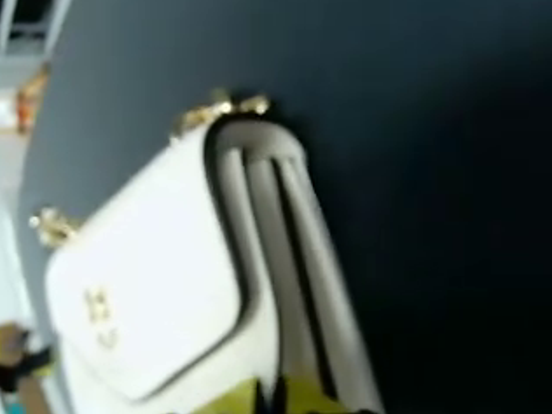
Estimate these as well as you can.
Does the spot at pixel x=414, y=313 fall at a range of less than 70 mm from the camera? -> nope
Tell me by how much the spot at pixel x=58, y=158 is farther from the camera than the spot at pixel x=252, y=6. -> around 220 mm
Tell me the distance from the viewpoint to the spot at pixel x=0, y=236. -> around 2230 mm
Find the distance between the spot at pixel x=58, y=158 and the spot at pixel x=414, y=313. -> around 381 mm
Distance of the spot at pixel x=81, y=399 from the lens? -> around 186 mm
